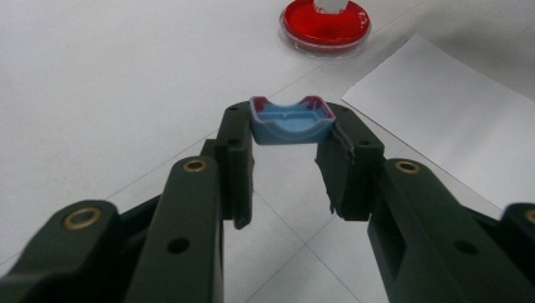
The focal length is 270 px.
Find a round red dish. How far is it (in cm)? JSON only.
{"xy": [319, 33], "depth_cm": 22.9}
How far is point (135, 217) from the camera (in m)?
0.073
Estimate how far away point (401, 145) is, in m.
0.179
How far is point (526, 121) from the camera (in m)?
0.191
